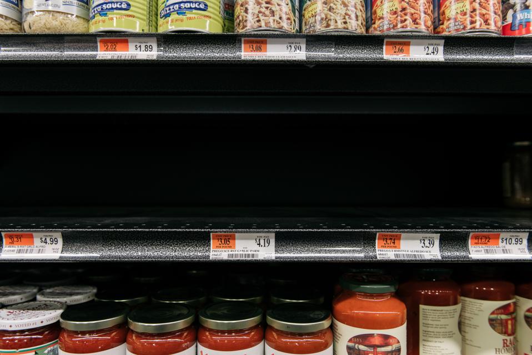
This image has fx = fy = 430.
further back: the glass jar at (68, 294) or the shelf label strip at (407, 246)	glass jar
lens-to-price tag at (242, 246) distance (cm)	48.9
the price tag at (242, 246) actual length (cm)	7.3
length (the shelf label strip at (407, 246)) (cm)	7.2
